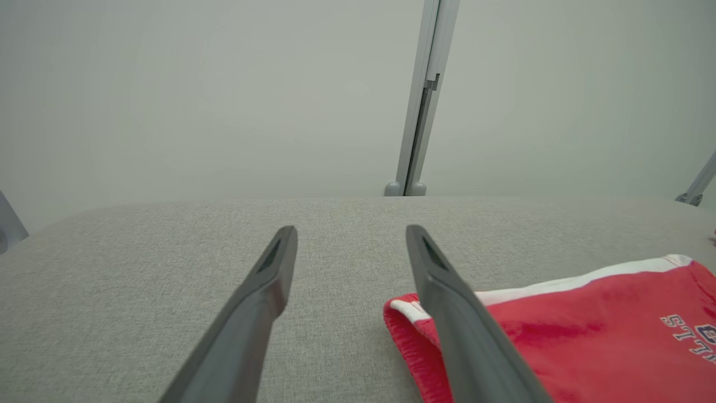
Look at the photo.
Say which is more distant from the camera: point column 401, row 218 or point column 359, row 336.
point column 401, row 218

What depth does the camera see point column 103, row 209 at? (in inches) Leave out the unit.
13.7

In terms of distance to the camera, which is greater: point column 543, row 275 or point column 490, row 150?
point column 490, row 150

So how far away from us is point column 83, row 167 in this picture? (in inches) Leave out the unit.
23.7

Distance from camera to point column 59, row 141: does it exceed 50 in?
no

